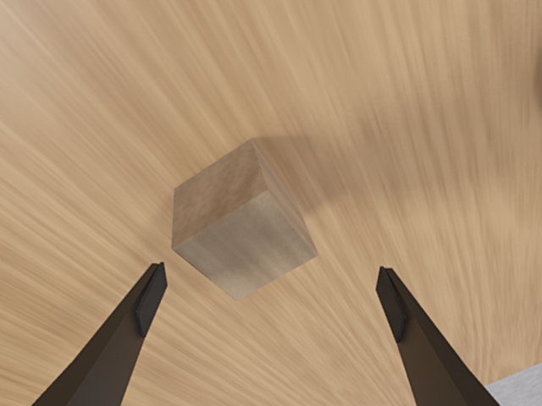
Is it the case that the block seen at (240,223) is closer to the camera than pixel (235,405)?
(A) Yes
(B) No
A
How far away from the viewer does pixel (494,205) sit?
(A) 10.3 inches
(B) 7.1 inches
B
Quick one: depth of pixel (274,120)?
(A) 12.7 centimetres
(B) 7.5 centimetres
A
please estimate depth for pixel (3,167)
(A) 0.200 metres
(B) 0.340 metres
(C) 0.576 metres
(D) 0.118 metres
D
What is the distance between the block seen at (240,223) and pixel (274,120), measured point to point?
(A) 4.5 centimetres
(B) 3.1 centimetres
A
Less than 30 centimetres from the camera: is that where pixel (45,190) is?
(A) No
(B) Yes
B
